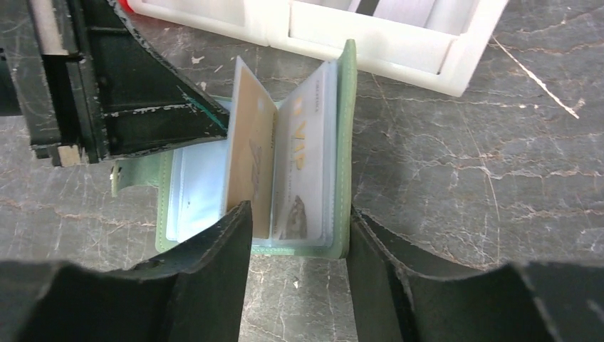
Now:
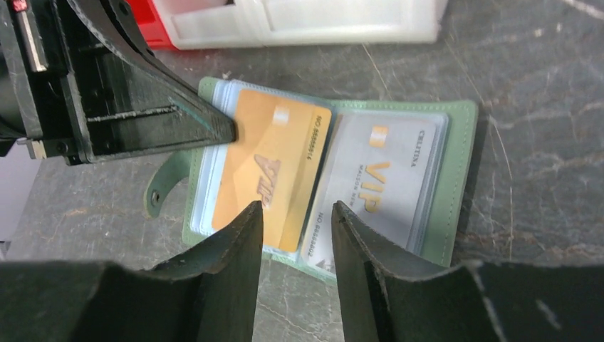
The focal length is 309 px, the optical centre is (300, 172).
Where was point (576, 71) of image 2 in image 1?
[546, 144]
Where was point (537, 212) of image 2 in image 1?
[516, 249]
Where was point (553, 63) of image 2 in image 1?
[531, 134]
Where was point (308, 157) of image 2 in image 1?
moved
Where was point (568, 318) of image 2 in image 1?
on the gripper
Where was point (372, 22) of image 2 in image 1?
[409, 65]
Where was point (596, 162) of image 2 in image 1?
[556, 215]
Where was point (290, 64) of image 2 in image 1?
[287, 70]
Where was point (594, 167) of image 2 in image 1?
[554, 219]
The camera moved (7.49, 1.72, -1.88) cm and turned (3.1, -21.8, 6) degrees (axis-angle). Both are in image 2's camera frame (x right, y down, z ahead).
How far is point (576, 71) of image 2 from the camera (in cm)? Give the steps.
Same point in image 1: (546, 144)
Lens distortion: small
Corrected for the turn = (546, 144) rotated by (-3.1, 21.8, -6) degrees = (830, 101)
Parallax in x = 830 - 576 = 254 px
Pixels from centre = 830 - 300 = 530 px
Depth = (focal length · move right - pixels from centre · move ahead) / parallax = (309 · 7.49 - 530 · (-1.88)) / 254 = (2314.41 - (-996.4)) / 254 = 3310.81 / 254 = 13.0 cm
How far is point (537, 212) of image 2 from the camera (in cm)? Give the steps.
Same point in image 1: (516, 249)
Lens distortion: small
Corrected for the turn = (516, 249) rotated by (-3.1, 21.8, -6) degrees = (794, 268)
Parallax in x = 794 - 537 = 257 px
Pixels from centre = 794 - 300 = 494 px
Depth = (focal length · move right - pixels from centre · move ahead) / parallax = (309 · 7.49 - 494 · (-1.88)) / 257 = (2314.41 - (-928.72)) / 257 = 3243.13 / 257 = 12.6 cm
